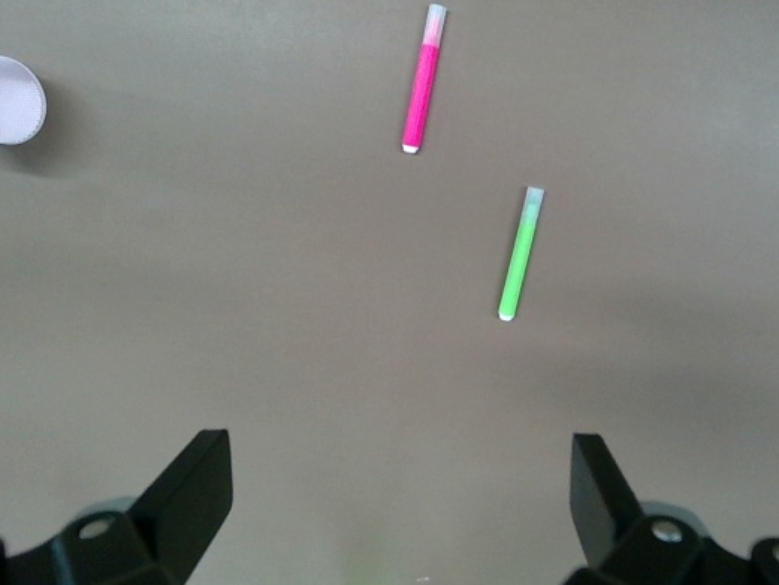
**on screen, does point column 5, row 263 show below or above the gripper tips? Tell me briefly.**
In the photo, point column 5, row 263 is above the gripper tips.

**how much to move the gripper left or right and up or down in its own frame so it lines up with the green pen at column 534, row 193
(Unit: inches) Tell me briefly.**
It's 3.8in right and 2.2in up.

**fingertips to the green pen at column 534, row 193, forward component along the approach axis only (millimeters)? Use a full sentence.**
The approach-axis offset between the TCP and the green pen at column 534, row 193 is 391mm.

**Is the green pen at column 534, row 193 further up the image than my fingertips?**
Yes.

